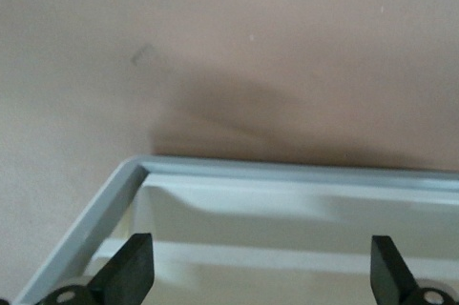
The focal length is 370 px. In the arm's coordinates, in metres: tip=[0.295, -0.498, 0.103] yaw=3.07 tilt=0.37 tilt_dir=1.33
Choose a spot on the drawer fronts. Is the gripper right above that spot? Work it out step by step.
Drawer fronts: pixel (311, 260)
Going straight down, the gripper lands at: (280, 134)
Offset right in the image ≈ 0.022 m
Offset up in the image ≈ -0.028 m
Image right, in the arm's axes = (cos(yaw), sin(yaw)) = (cos(3.07), sin(3.07)) = (-0.997, 0.072)
Image up, in the arm's axes = (-sin(yaw), cos(yaw)) = (-0.072, -0.997)
Move = offset right × image right + offset up × image up = 0.022 × (-0.997, 0.072) + (-0.028) × (-0.072, -0.997) = (-0.020, 0.029) m
Target = tip + move = (0.295, -0.498) + (-0.020, 0.029) = (0.275, -0.469) m
Length of the move = √((-0.020)² + 0.029²) = 0.035 m
Lined up (within 0.02 m)? 0.035 ≥ 0.02, so no
